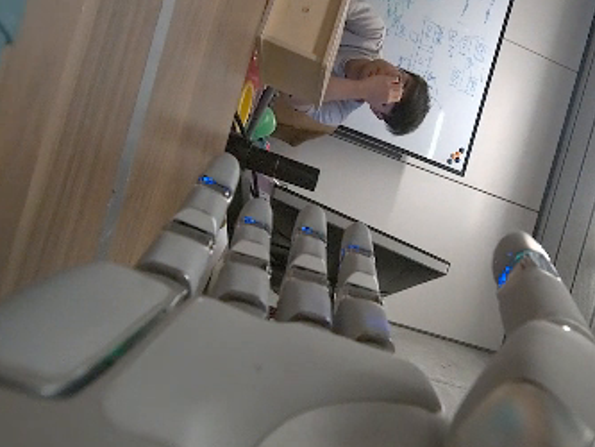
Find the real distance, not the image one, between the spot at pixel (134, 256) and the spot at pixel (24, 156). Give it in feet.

0.6

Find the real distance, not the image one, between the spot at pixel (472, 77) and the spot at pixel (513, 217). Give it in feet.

2.7

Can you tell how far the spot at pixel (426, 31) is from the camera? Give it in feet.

6.5

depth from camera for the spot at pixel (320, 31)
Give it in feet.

2.1

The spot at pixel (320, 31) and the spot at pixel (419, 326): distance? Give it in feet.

6.7

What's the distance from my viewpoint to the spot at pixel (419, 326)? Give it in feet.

7.6

